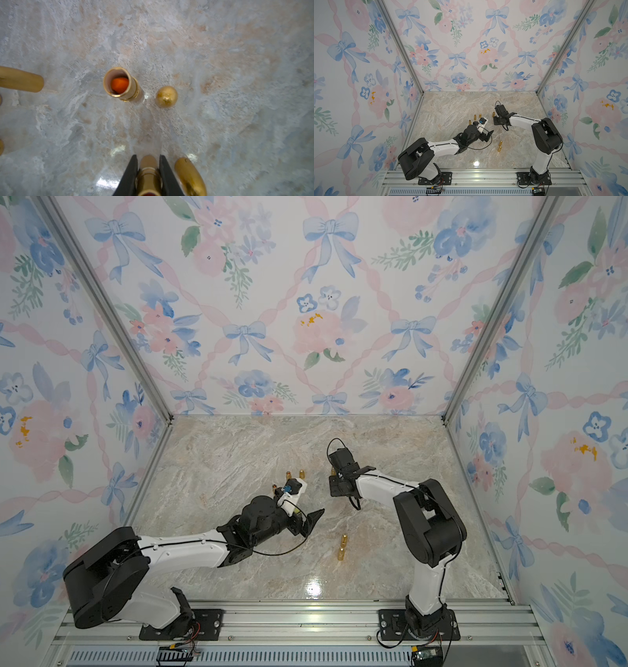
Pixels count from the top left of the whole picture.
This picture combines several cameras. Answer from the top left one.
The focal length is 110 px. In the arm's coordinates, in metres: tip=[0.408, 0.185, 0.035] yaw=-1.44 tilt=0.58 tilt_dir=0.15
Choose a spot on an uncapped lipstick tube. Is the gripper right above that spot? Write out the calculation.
Uncapped lipstick tube: at (148, 179)
Where the gripper would land: (150, 160)
Error right in the image ≈ -0.001 m
Error up in the image ≈ -0.003 m
Image right, in the arm's axes = (cos(yaw), sin(yaw)) = (cos(-1.44), sin(-1.44)) = (0.130, -0.991)
Image up, in the arm's axes = (-sin(yaw), cos(yaw)) = (0.991, 0.130)
Move = error right * image right + error up * image up = -0.001 * (0.130, -0.991) + (-0.003) * (0.991, 0.130) = (-0.003, 0.001) m
Target = tip + move = (0.408, 0.185) + (-0.003, 0.001) = (0.405, 0.186) m
Distance to move = sqrt((-0.003)^2 + 0.001^2) = 0.003 m
Lined up (within 0.02 m)? 0.003 < 0.02, so yes
